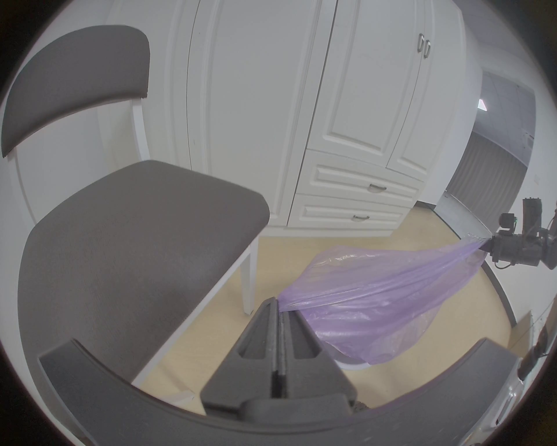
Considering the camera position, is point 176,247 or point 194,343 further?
point 194,343

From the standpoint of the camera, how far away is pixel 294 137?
460mm

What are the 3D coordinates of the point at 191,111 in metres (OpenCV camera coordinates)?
(-0.266, -0.343, 0.355)

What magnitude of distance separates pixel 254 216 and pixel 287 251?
0.562 m

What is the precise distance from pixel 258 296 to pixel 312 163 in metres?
0.533

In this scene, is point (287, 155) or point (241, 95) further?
point (287, 155)

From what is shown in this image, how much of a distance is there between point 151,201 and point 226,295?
1.470 ft

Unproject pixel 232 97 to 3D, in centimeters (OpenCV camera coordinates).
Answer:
(-13.6, -37.1, 35.3)

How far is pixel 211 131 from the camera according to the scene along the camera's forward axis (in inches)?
16.10

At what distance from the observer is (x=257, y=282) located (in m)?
0.570

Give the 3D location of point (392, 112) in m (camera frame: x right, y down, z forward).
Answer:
(0.442, -0.428, 0.406)

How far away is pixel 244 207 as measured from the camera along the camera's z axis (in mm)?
183

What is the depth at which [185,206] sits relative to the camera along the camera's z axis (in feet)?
0.542

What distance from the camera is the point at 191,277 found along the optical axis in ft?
0.342

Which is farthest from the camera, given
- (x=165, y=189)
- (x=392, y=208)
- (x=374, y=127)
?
(x=392, y=208)

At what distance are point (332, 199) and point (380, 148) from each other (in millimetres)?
303

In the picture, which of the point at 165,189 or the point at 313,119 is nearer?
the point at 165,189

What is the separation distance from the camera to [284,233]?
764 mm

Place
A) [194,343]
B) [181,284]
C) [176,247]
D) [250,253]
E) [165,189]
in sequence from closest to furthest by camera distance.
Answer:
[181,284]
[176,247]
[165,189]
[250,253]
[194,343]

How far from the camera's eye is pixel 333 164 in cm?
54.0

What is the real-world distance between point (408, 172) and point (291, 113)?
2.133 feet

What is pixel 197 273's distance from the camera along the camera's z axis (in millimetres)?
109

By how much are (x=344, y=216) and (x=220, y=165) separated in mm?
615
